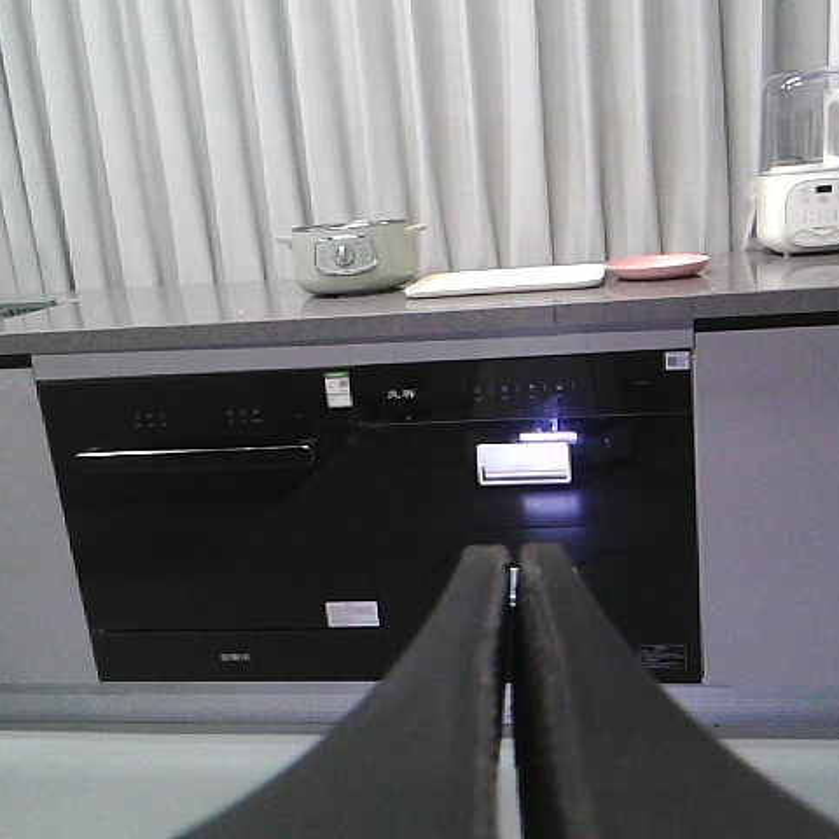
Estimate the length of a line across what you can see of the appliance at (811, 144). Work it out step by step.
Real size: about 36.1 cm
Edge pixels: (811, 72), (811, 250)
Size in the image = 250 - 72 = 178 px
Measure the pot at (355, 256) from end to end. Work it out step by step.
Real size: about 24.3 cm
Edge pixels: (294, 261), (416, 253)
Size in the image = sqrt((416 - 294)^2 + (261 - 253)^2) = 122 px
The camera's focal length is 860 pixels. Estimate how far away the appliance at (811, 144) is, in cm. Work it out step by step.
Depth = focal length * real size / size in the image = 860 * 36.1 / 178 = 174.4 cm
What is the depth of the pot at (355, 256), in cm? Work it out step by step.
Depth = focal length * real size / size in the image = 860 * 24.3 / 122 = 171.3 cm
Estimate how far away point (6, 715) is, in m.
1.82
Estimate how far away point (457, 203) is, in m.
2.07
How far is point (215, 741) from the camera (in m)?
1.73
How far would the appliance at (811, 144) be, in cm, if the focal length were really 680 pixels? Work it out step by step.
Depth = focal length * real size / size in the image = 680 * 36.1 / 178 = 137.9 cm
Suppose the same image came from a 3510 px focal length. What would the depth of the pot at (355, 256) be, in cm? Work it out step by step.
Depth = focal length * real size / size in the image = 3510 * 24.3 / 122 = 699.1 cm
